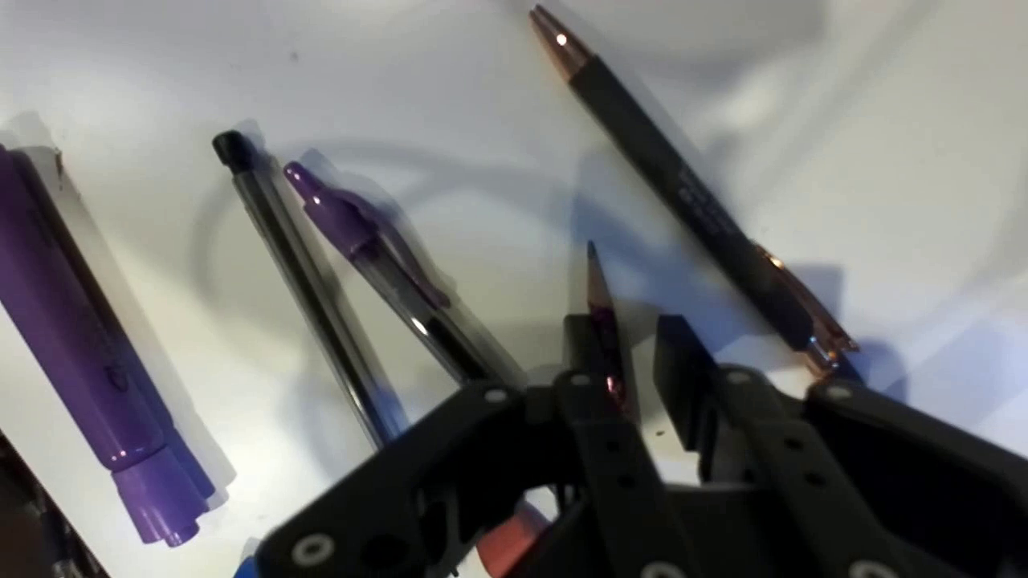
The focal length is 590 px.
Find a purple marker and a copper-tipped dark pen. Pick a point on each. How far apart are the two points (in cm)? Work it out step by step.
Purple marker: pixel (44, 295), depth: about 15.6 cm
Copper-tipped dark pen: pixel (797, 315), depth: about 16.6 cm
Difference across the image: about 20.4 cm
Depth difference = 16.6 - 15.6 = 1.0 cm
Total distance = sqrt(difference across the image^2 + depth difference^2) = sqrt(20.4^2 + 1.0^2) = 20.4 cm
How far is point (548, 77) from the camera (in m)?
0.16
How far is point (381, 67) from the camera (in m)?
0.16
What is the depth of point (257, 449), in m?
0.18
